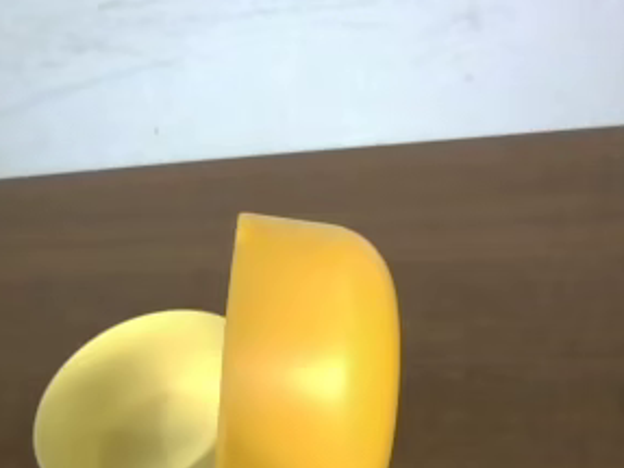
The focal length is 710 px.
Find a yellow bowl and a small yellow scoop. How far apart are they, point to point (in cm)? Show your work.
Yellow bowl: at (129, 405), depth: about 39.4 cm
Small yellow scoop: at (312, 338), depth: about 9.2 cm
Offset in the image plane: about 7.6 cm
Depth offset = 39.4 - 9.2 = 30.2 cm
Straight-line distance = sqrt(offset in the image plane^2 + depth offset^2) = sqrt(7.6^2 + 30.2^2) = 31.1 cm
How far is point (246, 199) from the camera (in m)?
0.590
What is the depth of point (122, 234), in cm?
59.9
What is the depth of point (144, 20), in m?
0.560
